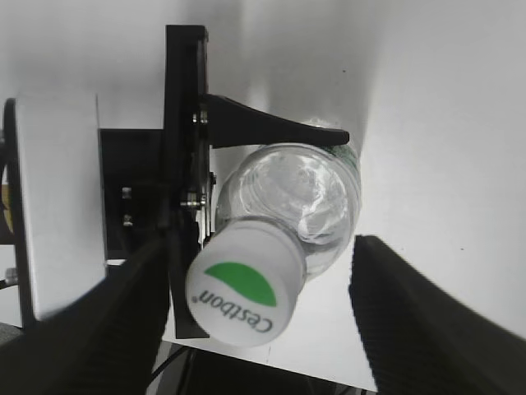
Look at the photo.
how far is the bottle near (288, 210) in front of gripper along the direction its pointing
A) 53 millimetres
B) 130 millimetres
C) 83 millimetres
A)
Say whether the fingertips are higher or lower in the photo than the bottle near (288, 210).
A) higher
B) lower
B)
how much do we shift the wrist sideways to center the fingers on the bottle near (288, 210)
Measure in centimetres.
right: 1.3 centimetres
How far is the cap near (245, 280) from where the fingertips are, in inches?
0.4 inches
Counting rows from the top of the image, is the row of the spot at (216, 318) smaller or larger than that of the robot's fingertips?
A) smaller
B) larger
B)
